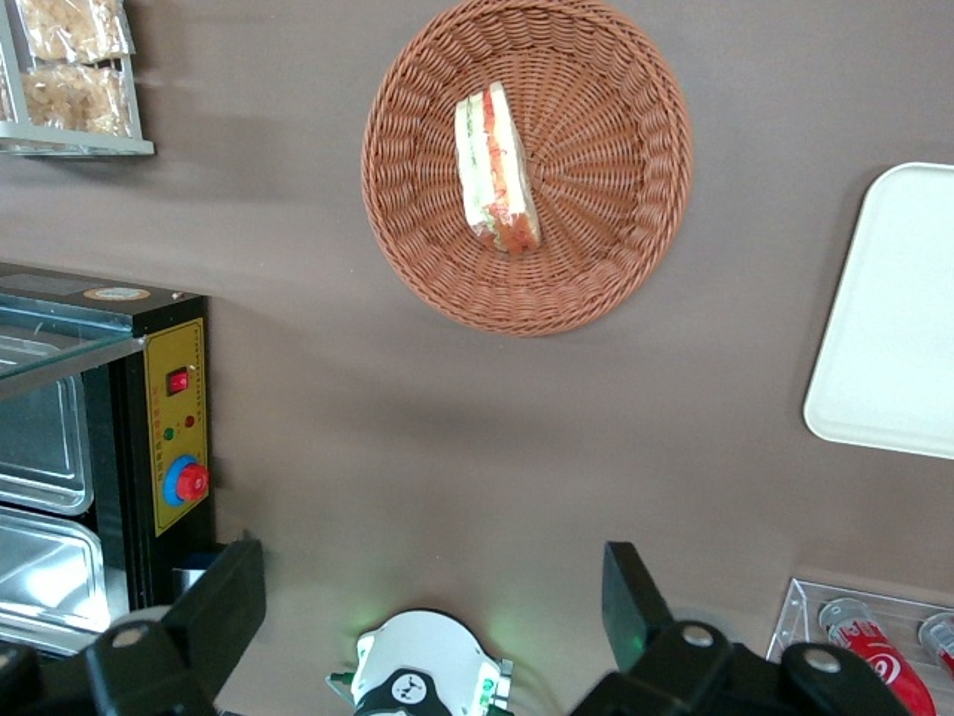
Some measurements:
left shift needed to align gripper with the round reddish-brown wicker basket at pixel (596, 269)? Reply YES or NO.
NO
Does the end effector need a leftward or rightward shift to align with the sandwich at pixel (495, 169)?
right
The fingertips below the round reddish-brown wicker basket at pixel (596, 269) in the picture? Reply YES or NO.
YES
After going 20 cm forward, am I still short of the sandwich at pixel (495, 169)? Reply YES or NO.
YES
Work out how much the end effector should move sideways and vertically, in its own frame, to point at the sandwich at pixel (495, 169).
2.6 cm right, 15.8 cm up
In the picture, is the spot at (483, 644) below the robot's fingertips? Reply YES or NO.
YES
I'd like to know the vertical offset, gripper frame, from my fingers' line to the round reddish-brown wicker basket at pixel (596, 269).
7.8 cm up
